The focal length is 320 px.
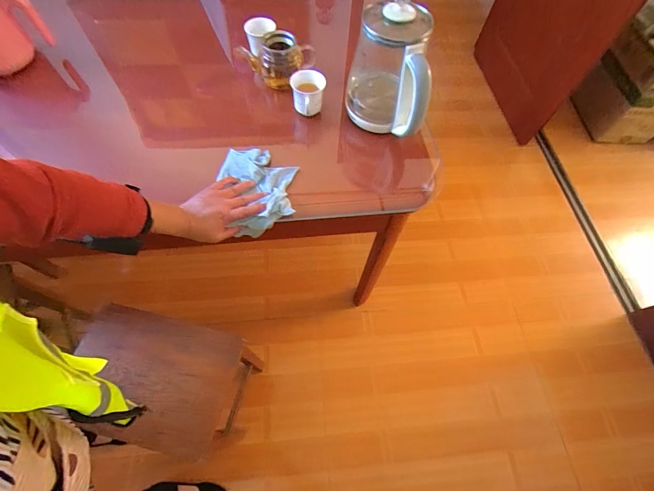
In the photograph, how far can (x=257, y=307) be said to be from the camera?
4.155 feet

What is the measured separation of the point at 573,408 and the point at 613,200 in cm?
103.6

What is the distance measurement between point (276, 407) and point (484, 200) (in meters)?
1.277

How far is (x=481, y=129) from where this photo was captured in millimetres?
1693

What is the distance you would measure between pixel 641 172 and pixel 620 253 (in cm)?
47.1

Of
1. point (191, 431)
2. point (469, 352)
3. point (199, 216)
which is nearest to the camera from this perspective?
point (199, 216)

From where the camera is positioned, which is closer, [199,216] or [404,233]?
[199,216]

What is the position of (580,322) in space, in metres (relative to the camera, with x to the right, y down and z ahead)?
(1.002, 0.306, 1.272)

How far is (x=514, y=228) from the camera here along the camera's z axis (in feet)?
4.761

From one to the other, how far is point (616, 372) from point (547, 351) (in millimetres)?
238

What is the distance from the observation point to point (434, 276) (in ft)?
4.380

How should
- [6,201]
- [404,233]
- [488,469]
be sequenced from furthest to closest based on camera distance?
[404,233] > [488,469] > [6,201]

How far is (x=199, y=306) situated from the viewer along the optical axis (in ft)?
4.072

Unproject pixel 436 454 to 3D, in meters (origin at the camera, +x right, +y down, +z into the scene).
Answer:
(0.353, 0.674, 1.036)

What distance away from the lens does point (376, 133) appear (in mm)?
701

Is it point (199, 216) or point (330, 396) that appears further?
point (330, 396)

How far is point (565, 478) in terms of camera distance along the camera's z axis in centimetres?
104.2

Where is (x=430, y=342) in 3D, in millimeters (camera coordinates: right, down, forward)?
(392, 369, 1219)

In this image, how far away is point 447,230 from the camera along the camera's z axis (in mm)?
1438

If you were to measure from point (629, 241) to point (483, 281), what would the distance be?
0.764 metres

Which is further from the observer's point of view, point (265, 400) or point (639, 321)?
point (639, 321)

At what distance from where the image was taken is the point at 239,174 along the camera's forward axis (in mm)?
614

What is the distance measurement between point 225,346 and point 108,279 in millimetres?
820
